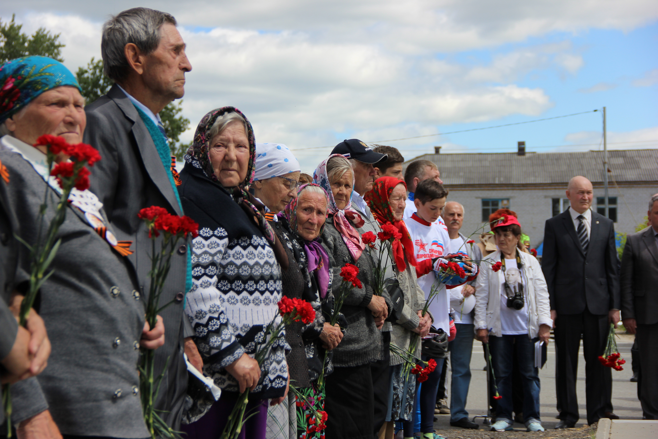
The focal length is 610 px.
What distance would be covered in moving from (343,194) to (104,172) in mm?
2539

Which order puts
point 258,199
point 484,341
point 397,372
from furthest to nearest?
point 484,341 > point 397,372 > point 258,199

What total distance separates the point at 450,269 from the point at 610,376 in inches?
116

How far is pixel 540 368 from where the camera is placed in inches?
264

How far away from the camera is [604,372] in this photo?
21.8ft

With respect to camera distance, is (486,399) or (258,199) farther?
(486,399)

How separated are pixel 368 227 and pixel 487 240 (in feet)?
13.0

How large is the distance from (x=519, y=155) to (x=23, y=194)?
158ft

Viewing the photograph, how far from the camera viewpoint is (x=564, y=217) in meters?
7.11

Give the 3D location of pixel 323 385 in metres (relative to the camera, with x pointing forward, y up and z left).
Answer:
(3.58, -0.97, 0.03)

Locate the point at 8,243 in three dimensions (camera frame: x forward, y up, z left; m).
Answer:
(1.48, -0.06, 0.78)

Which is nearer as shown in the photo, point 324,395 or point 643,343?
point 324,395

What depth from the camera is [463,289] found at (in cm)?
696

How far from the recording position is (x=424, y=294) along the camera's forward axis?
5344mm

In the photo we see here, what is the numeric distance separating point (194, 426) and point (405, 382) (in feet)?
8.38

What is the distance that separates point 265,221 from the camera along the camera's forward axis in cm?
275

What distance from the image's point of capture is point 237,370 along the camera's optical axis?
93.9 inches

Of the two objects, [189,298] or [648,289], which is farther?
[648,289]

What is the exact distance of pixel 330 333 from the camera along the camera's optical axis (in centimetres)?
349

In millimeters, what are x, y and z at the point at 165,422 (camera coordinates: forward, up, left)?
(2115, -701, 565)

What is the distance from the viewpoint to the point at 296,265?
308 centimetres

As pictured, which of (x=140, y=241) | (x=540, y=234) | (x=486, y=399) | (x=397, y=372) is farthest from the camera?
(x=540, y=234)

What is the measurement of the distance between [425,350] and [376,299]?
149cm
